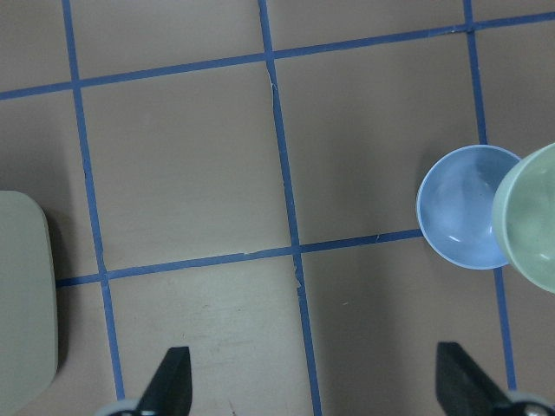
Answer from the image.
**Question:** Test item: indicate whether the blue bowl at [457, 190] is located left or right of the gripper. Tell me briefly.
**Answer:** The blue bowl at [457, 190]? right.

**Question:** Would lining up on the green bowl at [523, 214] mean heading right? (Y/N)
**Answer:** Y.

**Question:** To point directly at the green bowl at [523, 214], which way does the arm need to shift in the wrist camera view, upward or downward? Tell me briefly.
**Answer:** Nudge it up.

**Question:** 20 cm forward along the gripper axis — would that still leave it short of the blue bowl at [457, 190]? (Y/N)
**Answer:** Y.

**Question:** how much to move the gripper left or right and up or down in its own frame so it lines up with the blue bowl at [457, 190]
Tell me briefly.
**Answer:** You'd move 19.5 cm right and 4.4 cm up.

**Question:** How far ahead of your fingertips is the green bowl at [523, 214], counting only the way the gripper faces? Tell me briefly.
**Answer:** About 27.3 cm, forward only.

